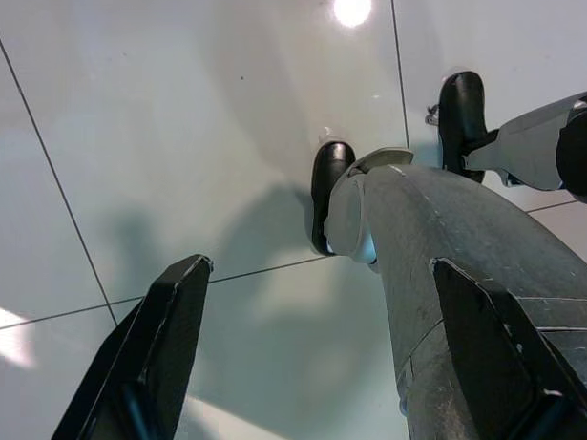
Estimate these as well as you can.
Between the surface at (x=1, y=334) and the surface at (x=512, y=417), the lens is nearest to the surface at (x=512, y=417).
The surface at (x=236, y=259) sits 63.9cm from the camera.
The surface at (x=158, y=100) is at a depth of 56.4cm.
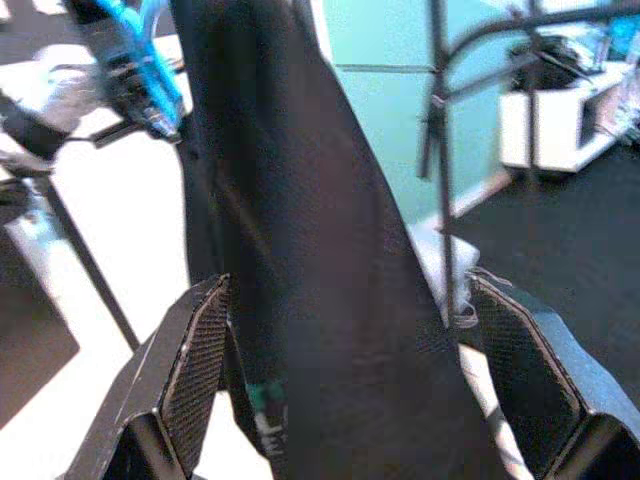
Between the surface at (x=50, y=161) and the surface at (x=584, y=360), the lens is nearest to the surface at (x=584, y=360).
The surface at (x=448, y=200) sits 71.9cm from the camera.
The surface at (x=136, y=371) is at a depth of 7.3cm.
